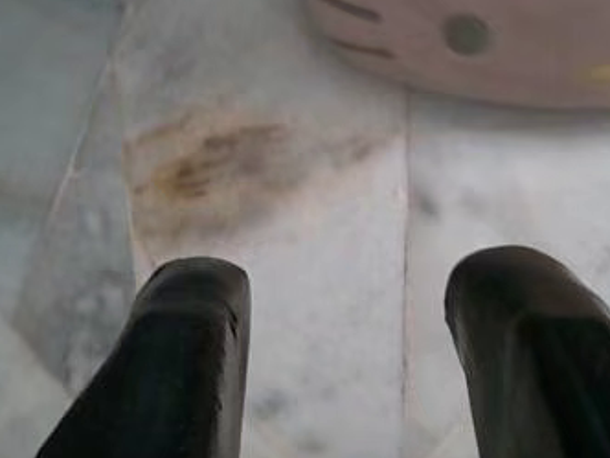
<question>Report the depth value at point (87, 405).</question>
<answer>6.4 cm</answer>
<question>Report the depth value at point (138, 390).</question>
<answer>6.4 cm</answer>
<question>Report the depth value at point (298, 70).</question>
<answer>65.7 cm</answer>
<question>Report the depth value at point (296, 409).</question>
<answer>63.9 cm</answer>
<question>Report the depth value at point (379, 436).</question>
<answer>62.6 cm</answer>
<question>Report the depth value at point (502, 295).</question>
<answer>8.4 cm</answer>
